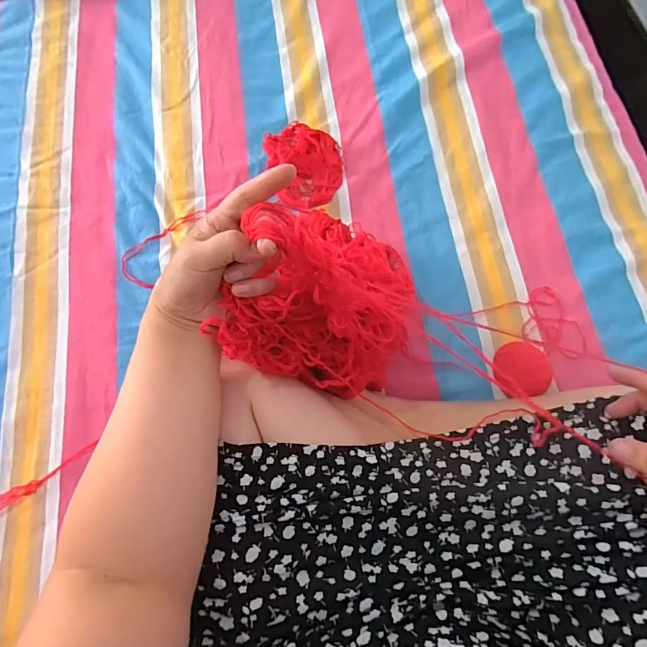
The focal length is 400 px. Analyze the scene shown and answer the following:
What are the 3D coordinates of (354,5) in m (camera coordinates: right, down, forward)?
(0.052, -0.530, 0.670)

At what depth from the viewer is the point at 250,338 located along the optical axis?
33.0 centimetres

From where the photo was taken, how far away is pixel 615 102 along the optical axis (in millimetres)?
614

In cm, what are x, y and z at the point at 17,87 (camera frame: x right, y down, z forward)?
(-48.9, -37.7, 64.1)

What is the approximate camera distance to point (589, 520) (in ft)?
1.084

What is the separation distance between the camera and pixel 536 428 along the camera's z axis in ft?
1.235

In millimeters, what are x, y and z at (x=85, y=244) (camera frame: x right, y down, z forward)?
(-333, -110, 563)

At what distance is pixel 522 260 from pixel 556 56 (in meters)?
0.359

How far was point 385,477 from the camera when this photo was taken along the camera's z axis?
365mm

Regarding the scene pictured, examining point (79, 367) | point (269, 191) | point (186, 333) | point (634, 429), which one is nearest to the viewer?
point (269, 191)

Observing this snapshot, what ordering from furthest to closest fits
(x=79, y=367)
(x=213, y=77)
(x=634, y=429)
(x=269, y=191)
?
(x=213, y=77), (x=79, y=367), (x=634, y=429), (x=269, y=191)

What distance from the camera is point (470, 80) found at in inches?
23.85

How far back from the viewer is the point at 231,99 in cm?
61.6

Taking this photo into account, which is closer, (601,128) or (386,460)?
(386,460)

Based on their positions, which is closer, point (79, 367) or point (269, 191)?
point (269, 191)

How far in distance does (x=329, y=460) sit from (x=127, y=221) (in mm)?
443

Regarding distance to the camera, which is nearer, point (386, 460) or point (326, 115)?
point (386, 460)

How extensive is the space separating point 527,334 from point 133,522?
473 millimetres

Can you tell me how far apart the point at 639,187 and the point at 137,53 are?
791 millimetres

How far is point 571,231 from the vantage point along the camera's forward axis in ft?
1.771

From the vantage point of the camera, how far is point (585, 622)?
0.326 meters

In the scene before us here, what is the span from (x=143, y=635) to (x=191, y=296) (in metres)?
0.218

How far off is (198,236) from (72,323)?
13.48 inches
